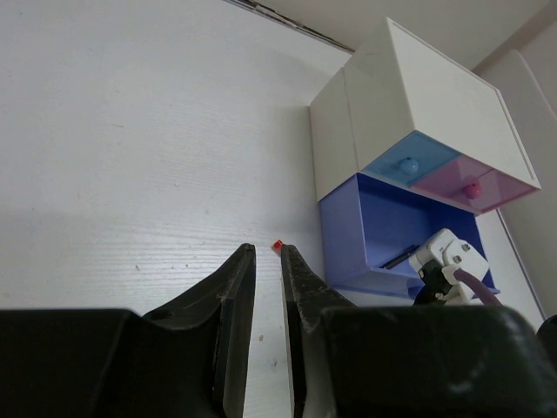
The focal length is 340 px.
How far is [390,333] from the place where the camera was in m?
0.032

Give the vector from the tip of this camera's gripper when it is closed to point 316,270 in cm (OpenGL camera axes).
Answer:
(4.6, -4.8, -24.0)

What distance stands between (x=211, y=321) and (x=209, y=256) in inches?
10.71

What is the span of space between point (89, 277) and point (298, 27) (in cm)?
54.8

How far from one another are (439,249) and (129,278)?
9.74 inches

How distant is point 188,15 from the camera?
463 mm

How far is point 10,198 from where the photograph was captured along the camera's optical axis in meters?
0.266

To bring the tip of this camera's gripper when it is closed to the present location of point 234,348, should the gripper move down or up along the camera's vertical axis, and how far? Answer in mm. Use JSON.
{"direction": "down", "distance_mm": 20}

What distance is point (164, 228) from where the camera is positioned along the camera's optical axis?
32.0 cm

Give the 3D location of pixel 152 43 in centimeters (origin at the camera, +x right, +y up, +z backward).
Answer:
(-15.6, 20.7, -41.0)

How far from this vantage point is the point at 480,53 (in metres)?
0.759

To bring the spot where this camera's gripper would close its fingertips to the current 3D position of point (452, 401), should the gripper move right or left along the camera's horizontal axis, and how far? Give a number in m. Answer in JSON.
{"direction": "right", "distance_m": 0.020}

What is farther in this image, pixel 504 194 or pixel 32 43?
pixel 504 194

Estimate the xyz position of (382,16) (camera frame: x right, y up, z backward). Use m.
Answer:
(0.191, 0.372, -0.634)

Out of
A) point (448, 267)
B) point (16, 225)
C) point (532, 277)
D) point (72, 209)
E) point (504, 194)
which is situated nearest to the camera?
point (448, 267)

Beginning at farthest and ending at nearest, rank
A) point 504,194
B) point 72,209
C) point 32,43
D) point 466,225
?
point 466,225, point 504,194, point 32,43, point 72,209

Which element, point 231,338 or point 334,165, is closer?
point 231,338

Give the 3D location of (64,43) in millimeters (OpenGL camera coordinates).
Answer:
(-224, 177, -350)

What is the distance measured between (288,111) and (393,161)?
19.0 centimetres

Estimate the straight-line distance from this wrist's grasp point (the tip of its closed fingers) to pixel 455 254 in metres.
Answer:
0.164

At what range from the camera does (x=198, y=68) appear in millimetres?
431

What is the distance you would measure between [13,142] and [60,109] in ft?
0.175

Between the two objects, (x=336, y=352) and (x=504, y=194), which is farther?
(x=504, y=194)

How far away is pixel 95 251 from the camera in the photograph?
281 millimetres

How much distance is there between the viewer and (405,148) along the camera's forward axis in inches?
13.28

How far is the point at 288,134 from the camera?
463mm

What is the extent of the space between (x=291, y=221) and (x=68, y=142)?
23.8 cm
